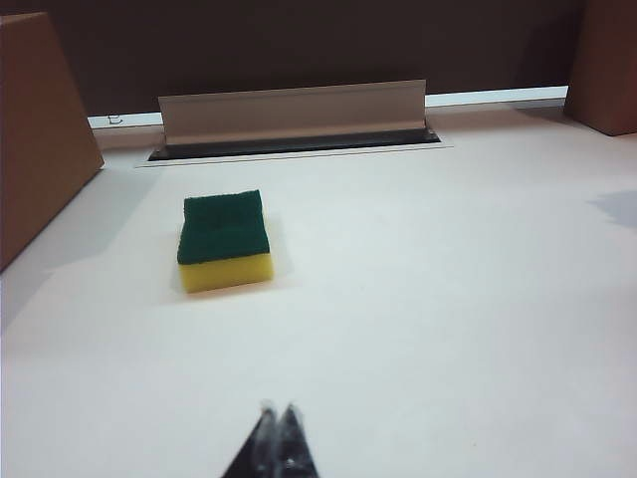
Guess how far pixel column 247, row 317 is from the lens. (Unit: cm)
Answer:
About 32.3 cm.
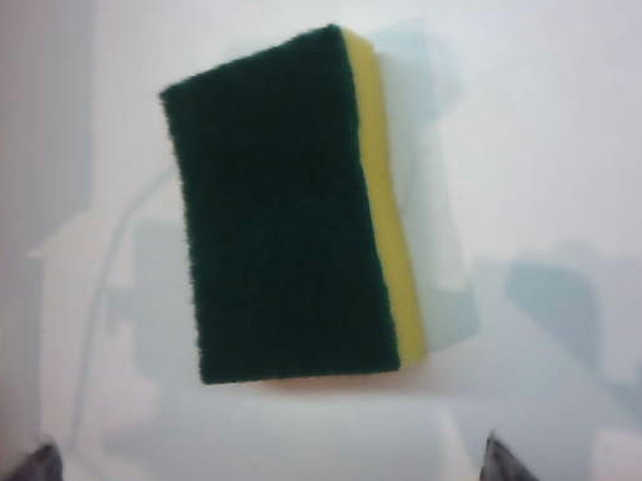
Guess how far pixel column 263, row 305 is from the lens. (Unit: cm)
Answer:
About 18.4 cm.
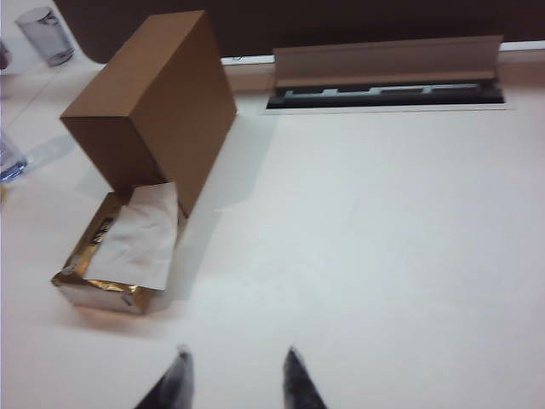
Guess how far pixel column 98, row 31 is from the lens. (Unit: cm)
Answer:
About 76.1 cm.
